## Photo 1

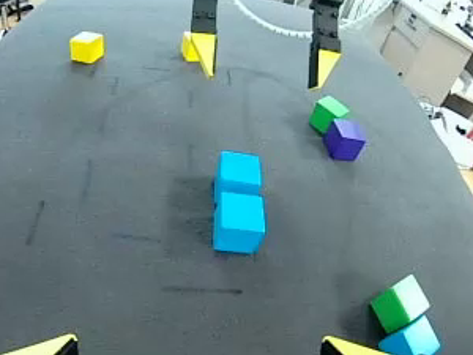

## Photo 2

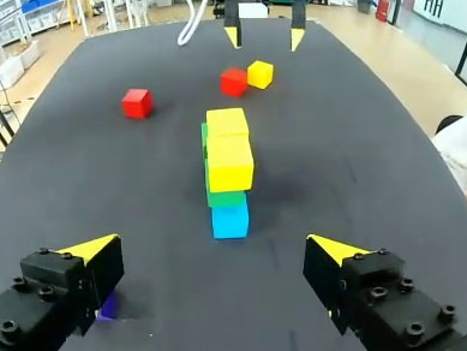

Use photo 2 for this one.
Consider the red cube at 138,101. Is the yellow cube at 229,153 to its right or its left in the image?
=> right
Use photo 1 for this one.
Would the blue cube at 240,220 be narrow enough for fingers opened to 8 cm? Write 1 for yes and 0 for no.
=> 1
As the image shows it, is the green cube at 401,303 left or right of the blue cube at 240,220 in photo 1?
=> right
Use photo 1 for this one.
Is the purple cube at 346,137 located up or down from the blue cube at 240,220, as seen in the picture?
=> up
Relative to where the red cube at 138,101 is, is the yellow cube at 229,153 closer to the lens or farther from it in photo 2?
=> closer
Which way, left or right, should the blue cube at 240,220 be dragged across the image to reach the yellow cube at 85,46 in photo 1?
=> left
